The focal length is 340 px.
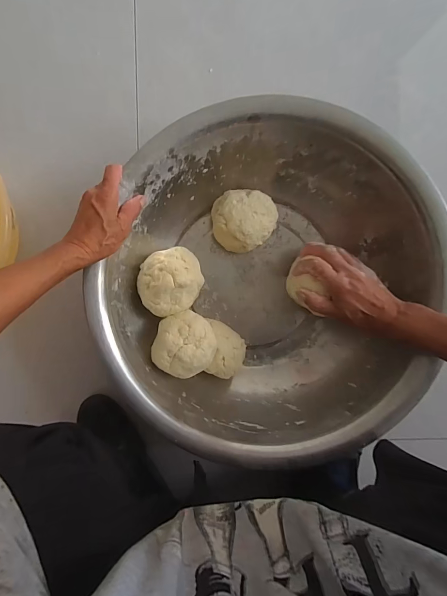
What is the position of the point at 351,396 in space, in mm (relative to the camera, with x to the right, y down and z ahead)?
(158, 123, 457)

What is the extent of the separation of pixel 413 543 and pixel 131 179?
0.391 m

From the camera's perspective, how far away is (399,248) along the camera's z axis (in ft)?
1.517

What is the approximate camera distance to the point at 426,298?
0.443 m

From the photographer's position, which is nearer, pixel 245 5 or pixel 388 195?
pixel 388 195

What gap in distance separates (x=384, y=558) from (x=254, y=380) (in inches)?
11.88

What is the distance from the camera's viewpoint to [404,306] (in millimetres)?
411

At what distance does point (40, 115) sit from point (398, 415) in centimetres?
63.4

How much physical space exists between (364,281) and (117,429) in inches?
14.78

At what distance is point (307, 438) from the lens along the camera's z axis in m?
0.427

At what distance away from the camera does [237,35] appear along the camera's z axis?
510 millimetres

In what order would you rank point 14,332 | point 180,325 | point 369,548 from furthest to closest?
1. point 14,332
2. point 180,325
3. point 369,548

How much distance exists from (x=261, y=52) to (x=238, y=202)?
276mm

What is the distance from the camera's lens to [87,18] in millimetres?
463

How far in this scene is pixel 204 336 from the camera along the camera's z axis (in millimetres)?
435

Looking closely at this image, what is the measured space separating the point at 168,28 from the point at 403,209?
1.418 feet

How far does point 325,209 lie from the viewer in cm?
50.6

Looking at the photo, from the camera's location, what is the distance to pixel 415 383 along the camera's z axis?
425mm

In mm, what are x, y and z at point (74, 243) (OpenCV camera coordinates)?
(-159, -57, 335)

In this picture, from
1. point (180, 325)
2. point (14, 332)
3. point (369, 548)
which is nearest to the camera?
point (369, 548)

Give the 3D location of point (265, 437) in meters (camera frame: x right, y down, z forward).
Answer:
(0.047, 0.171, 0.430)

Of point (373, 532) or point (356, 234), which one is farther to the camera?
point (356, 234)

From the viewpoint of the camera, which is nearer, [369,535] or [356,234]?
[369,535]
